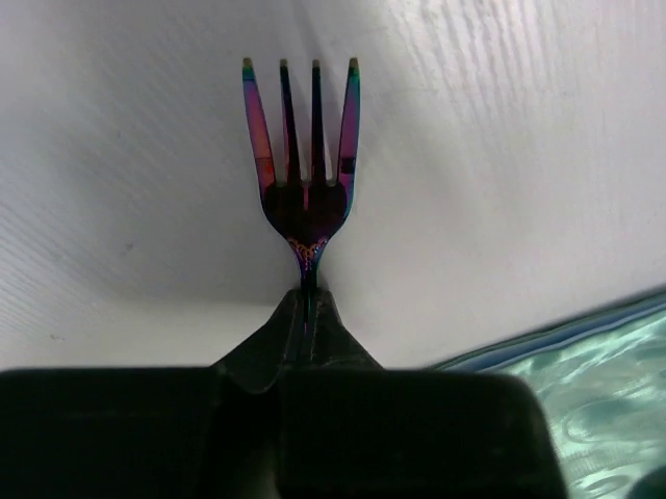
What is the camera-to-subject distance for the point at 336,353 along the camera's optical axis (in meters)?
0.087

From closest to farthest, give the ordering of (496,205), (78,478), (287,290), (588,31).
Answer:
1. (78,478)
2. (588,31)
3. (496,205)
4. (287,290)

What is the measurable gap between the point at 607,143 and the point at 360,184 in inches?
2.65

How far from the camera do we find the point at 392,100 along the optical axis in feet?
0.327

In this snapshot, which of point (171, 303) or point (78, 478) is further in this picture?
point (171, 303)

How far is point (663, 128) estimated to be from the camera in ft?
0.351

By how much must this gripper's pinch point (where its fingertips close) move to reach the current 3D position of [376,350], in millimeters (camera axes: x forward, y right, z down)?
(24, 27, 25)

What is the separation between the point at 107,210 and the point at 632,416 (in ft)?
0.881

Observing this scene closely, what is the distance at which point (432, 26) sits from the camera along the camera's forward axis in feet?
0.291

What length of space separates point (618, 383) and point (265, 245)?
181 millimetres

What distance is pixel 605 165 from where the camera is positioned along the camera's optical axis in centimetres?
11.4

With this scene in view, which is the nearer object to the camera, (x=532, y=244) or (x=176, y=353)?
(x=532, y=244)

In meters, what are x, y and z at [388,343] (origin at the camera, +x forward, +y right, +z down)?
(0.170, 0.026, 0.037)

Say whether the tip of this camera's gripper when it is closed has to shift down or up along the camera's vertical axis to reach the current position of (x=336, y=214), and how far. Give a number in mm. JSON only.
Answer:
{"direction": "up", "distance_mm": 27}

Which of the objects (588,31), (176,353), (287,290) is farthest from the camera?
(176,353)

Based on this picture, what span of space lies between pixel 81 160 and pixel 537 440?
0.390 feet

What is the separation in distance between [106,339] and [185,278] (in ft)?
0.170

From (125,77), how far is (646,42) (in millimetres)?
120

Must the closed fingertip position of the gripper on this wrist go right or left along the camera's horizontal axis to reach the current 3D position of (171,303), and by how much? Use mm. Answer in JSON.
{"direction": "left", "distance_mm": 51}

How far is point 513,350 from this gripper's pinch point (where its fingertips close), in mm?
90

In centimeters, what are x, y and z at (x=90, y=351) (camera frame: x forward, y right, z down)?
(16.7, -9.7, 4.1)

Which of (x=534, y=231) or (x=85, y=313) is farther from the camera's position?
(x=85, y=313)

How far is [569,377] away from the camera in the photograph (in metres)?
0.187

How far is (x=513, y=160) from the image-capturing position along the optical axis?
0.112m

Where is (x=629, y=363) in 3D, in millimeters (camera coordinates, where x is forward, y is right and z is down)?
(180, 135, 49)

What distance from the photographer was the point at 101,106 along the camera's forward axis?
99mm

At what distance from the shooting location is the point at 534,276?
144 mm
